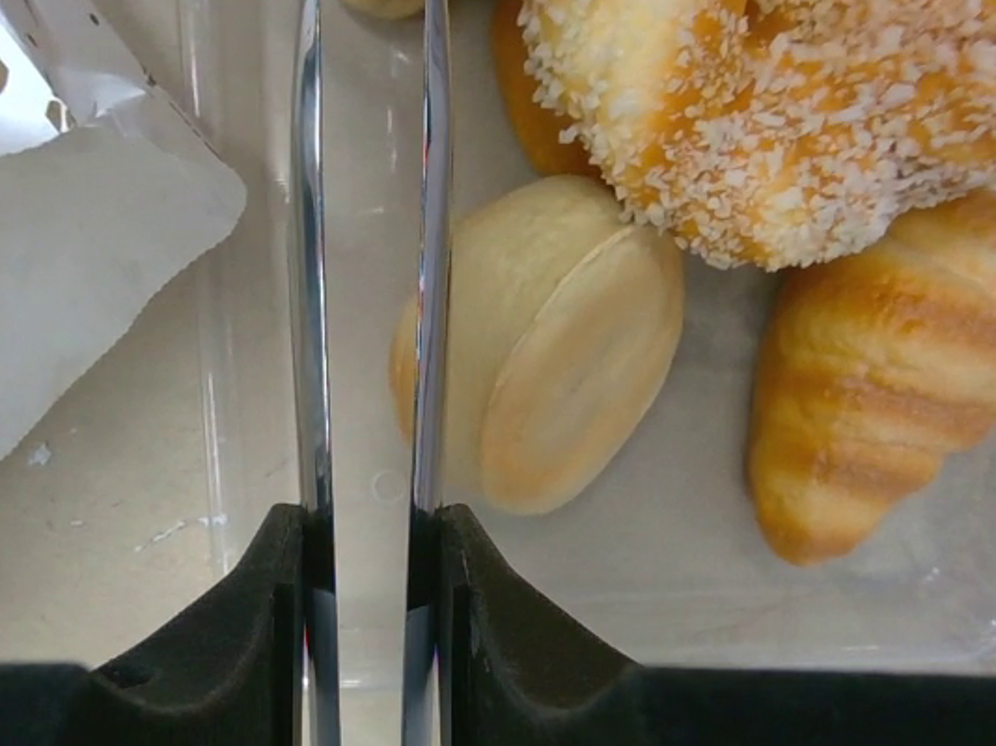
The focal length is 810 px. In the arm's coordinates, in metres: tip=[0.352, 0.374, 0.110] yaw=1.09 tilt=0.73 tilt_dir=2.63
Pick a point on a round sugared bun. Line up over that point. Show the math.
Round sugared bun: at (795, 107)
Spot straight below the gripper: (371, 438)
Error right in the image ≈ 0.079 m
Error up in the image ≈ 0.075 m
Image right, in the arm's axes = (cos(yaw), sin(yaw)) = (cos(1.09), sin(1.09)) = (0.462, 0.887)
Image up, in the arm's axes = (-sin(yaw), cos(yaw)) = (-0.887, 0.462)
Move = error right · image right + error up · image up = 0.079 · (0.462, 0.887) + 0.075 · (-0.887, 0.462) = (-0.030, 0.105) m
Target = tip + move = (0.352, 0.374) + (-0.030, 0.105) = (0.322, 0.479) m
Length of the move = √((-0.030)² + 0.105²) = 0.109 m
Already lined up (within 0.02 m)? 0.109 ≥ 0.02, so no
